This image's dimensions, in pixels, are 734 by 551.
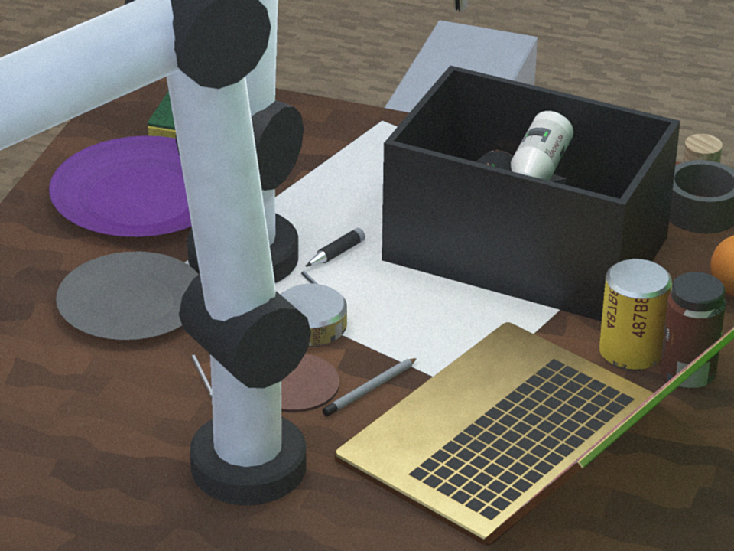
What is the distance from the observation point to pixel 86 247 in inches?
105.07

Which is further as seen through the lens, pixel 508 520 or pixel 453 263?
pixel 453 263

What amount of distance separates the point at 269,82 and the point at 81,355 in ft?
1.25

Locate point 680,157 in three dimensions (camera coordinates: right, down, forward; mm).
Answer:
(634, -239, 4390)

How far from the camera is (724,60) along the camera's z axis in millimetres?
4705

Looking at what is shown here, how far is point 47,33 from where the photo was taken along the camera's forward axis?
4.77 meters

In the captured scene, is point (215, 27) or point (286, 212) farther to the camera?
point (286, 212)

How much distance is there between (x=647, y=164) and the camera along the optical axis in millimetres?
2521

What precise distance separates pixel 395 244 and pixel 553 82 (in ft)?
6.77

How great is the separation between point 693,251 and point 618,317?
10.76 inches

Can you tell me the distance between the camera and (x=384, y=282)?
8.579 ft

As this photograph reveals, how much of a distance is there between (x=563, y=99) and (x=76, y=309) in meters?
0.64

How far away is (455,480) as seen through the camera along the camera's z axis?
2305mm

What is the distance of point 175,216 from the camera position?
2.72 m

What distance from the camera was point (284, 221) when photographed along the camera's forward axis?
2656 millimetres

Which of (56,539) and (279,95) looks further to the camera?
(279,95)

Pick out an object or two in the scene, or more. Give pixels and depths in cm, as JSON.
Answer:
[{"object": "plate", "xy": [125, 295], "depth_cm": 258.3}, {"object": "pen", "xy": [368, 386], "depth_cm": 243.7}]

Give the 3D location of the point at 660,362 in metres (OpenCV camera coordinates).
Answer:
(0.335, 0.099, 2.471)
